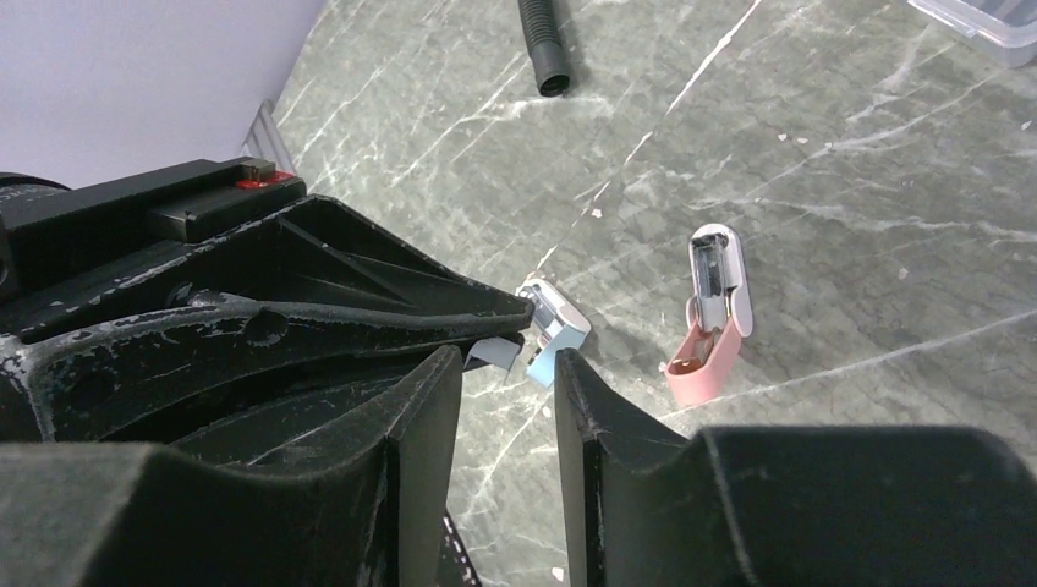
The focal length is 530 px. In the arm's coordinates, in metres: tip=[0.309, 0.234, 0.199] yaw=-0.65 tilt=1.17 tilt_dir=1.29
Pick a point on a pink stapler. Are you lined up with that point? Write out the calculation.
Pink stapler: pixel (700, 366)
Going straight down, the gripper lands at: (696, 363)
Error right in the image ≈ 0.001 m
Error up in the image ≈ -0.001 m
Image right, in the arm's axes = (cos(yaw), sin(yaw)) = (cos(-0.65), sin(-0.65)) = (0.796, -0.605)
Image up, in the arm's axes = (-sin(yaw), cos(yaw)) = (0.605, 0.796)
Move = error right · image right + error up · image up = 0.001 · (0.796, -0.605) + (-0.001) · (0.605, 0.796) = (0.000, -0.001) m
Goal = tip + move = (0.309, 0.234) + (0.000, -0.001) = (0.309, 0.233) m
Distance to move = √(0.000² + (-0.001)²) = 0.001 m
Lined up (within 0.02 m)? 0.001 < 0.02, so yes
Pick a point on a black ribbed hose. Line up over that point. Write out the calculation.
Black ribbed hose: pixel (546, 49)
Going straight down, the gripper lands at: (696, 363)
Error right in the image ≈ -0.114 m
Error up in the image ≈ 0.224 m
Image right, in the arm's axes = (cos(yaw), sin(yaw)) = (cos(-0.65), sin(-0.65)) = (0.796, -0.605)
Image up, in the arm's axes = (-sin(yaw), cos(yaw)) = (0.605, 0.796)
Move = error right · image right + error up · image up = -0.114 · (0.796, -0.605) + 0.224 · (0.605, 0.796) = (0.045, 0.247) m
Goal = tip + move = (0.309, 0.234) + (0.045, 0.247) = (0.354, 0.481) m
Distance to move = √(0.045² + 0.247²) = 0.251 m
Already lined up (within 0.02 m)? 0.251 ≥ 0.02, so no
